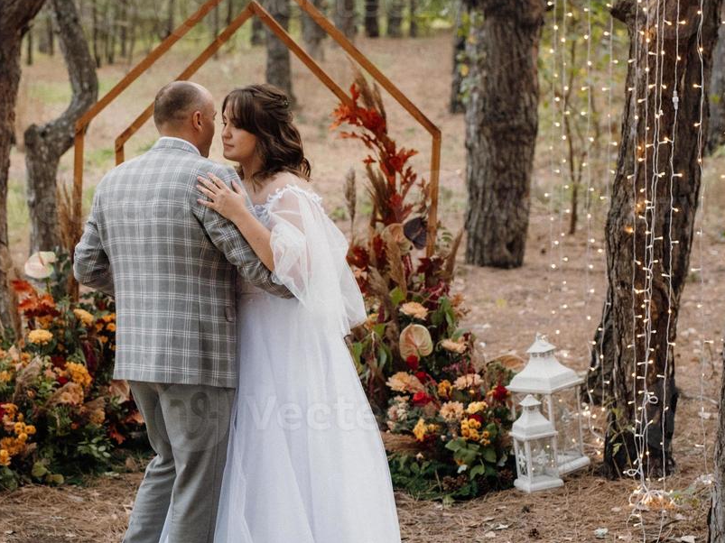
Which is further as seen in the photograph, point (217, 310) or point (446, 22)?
point (446, 22)

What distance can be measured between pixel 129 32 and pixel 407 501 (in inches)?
834

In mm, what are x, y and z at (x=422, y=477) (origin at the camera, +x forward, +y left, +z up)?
(5966, -282, -990)

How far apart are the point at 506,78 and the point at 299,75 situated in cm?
1094

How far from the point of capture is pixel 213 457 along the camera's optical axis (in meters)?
3.99

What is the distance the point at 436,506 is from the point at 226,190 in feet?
7.95

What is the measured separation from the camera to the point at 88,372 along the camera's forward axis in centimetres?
628

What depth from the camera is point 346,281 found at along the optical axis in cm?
432

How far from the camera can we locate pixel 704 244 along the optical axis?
1176 centimetres

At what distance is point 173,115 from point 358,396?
1.14 metres

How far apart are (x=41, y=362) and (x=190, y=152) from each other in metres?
2.39

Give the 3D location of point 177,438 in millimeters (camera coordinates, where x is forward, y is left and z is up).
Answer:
(3968, 602, -546)

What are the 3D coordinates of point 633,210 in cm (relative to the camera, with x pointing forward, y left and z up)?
(570, -123, 28)

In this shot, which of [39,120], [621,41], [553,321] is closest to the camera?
[553,321]

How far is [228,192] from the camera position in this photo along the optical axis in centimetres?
383

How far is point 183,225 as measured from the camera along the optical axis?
12.8ft

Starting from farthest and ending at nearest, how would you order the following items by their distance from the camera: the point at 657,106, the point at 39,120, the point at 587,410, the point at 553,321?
the point at 39,120, the point at 553,321, the point at 587,410, the point at 657,106

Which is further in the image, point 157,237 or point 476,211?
point 476,211

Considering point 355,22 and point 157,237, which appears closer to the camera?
point 157,237

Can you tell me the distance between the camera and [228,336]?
3.99m

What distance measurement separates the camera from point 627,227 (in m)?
5.72

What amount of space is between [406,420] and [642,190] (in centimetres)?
158

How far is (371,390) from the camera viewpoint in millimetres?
6610
